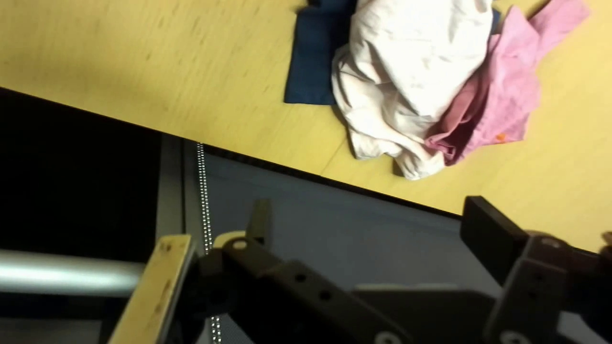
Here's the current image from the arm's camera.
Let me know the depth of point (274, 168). 59.0 cm
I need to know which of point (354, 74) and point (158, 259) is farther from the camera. point (354, 74)
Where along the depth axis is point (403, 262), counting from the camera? 64.6 cm
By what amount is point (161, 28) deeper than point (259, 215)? 26.4 cm
